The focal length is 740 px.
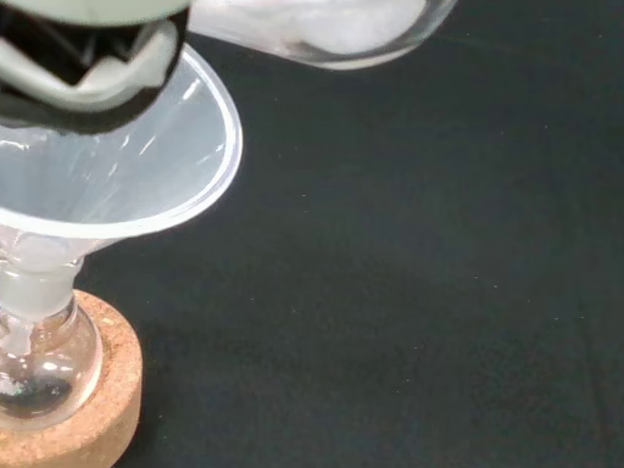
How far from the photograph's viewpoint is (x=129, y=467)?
28.1 cm

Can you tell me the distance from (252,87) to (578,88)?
250mm

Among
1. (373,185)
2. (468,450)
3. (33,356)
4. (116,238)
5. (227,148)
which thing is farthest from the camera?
(373,185)

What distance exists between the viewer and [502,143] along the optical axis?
487mm

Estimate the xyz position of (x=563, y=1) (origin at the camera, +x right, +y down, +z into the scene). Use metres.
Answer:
(0.224, -0.207, 0.669)

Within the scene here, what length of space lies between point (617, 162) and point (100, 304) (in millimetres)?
358

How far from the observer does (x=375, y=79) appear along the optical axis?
0.52 meters

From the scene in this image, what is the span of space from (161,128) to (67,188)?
0.04 meters

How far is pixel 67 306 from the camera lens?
0.794 ft

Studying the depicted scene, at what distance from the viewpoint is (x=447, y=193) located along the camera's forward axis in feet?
1.44

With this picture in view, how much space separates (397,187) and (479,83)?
0.15m

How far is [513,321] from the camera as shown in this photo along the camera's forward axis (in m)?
0.37

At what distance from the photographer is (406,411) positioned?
0.32 m

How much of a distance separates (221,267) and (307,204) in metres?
0.07

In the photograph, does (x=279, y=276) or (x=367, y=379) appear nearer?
(x=367, y=379)

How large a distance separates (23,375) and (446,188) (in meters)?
0.27

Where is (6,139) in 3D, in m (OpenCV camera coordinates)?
(-0.088, -0.027, 0.218)

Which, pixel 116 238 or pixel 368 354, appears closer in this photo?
pixel 116 238

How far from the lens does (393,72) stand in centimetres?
52.6

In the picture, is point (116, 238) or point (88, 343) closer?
point (116, 238)

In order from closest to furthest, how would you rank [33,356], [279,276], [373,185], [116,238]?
[116,238]
[33,356]
[279,276]
[373,185]

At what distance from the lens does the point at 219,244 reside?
1.224ft

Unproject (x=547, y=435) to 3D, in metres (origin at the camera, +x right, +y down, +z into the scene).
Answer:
(0.103, 0.089, 0.328)
